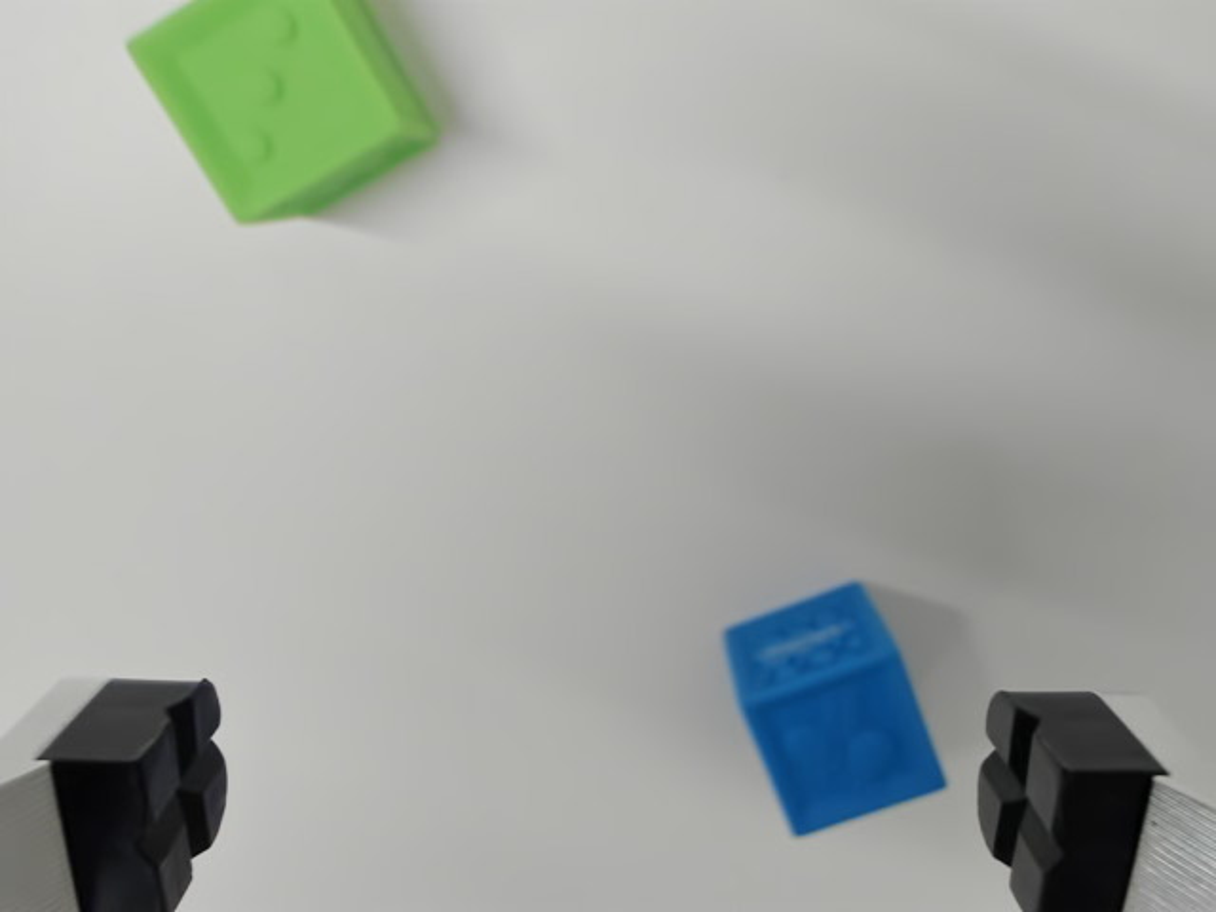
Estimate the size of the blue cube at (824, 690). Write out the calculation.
True span ≈ 7.2 cm
Edges: (793, 604), (868, 812)
Span in pixels = √((868 - 793)² + (812 - 604)²) = 221 px
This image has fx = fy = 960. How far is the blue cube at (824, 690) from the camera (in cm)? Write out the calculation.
Depth = focal length × true span / span in pixels = 960 × 7.2 / 221 = 31.3 cm
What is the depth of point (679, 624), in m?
0.354
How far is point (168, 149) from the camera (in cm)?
30.9
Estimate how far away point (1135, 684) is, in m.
0.359
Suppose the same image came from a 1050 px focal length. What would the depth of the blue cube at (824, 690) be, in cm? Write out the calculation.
Depth = focal length × true span / span in pixels = 1050 × 7.2 / 221 = 34.2 cm
